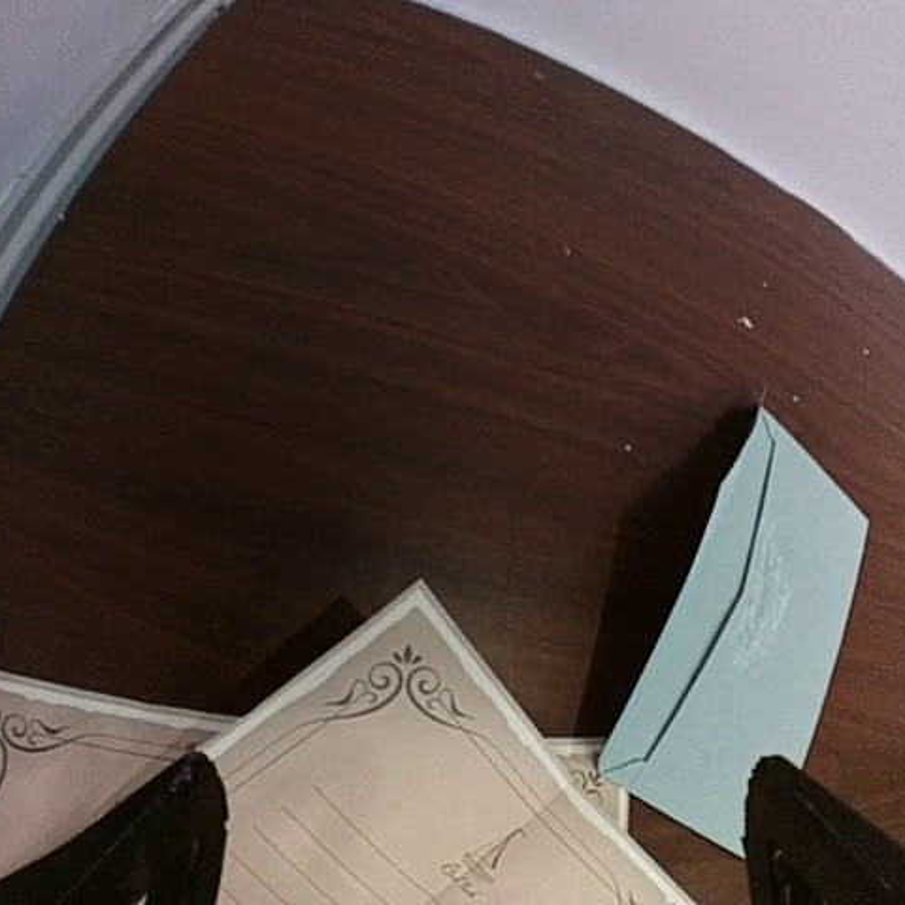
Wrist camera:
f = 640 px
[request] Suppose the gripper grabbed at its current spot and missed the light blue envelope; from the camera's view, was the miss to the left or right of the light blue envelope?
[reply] left
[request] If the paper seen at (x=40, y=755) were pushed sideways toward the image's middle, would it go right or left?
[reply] right
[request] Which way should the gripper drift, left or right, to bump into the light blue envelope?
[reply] right
